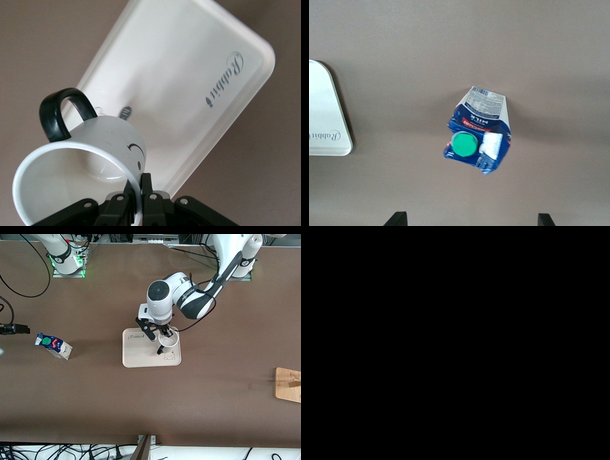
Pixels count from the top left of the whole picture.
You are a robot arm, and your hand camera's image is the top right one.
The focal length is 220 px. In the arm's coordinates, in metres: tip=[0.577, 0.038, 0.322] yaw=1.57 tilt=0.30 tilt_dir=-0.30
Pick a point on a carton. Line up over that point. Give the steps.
Carton: at (479, 137)
Spot straight below the gripper: (489, 144)
Error right in the image: about -0.012 m
Error up in the image: about 0.008 m
Image right, in the arm's axes = (cos(yaw), sin(yaw)) = (cos(1.57), sin(1.57)) = (0.001, 1.000)
Image up, in the arm's axes = (-sin(yaw), cos(yaw)) = (-1.000, 0.001)
Move = error right * image right + error up * image up = -0.012 * (0.001, 1.000) + 0.008 * (-1.000, 0.001) = (-0.008, -0.012) m
Goal = tip + move = (0.577, 0.038) + (-0.008, -0.012) = (0.569, 0.026) m
Length of the move = sqrt((-0.008)^2 + (-0.012)^2) = 0.014 m
Lined up to begin with (within 0.02 m)? 0.014 < 0.02, so yes
